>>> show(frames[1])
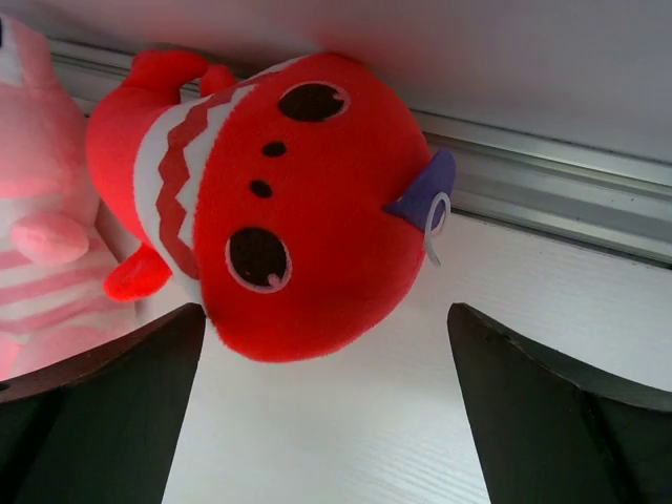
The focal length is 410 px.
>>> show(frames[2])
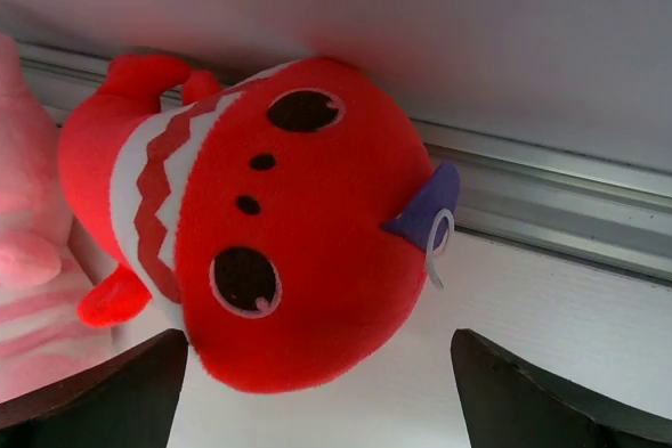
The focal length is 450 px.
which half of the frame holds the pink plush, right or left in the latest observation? left
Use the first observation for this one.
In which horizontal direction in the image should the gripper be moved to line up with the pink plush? left
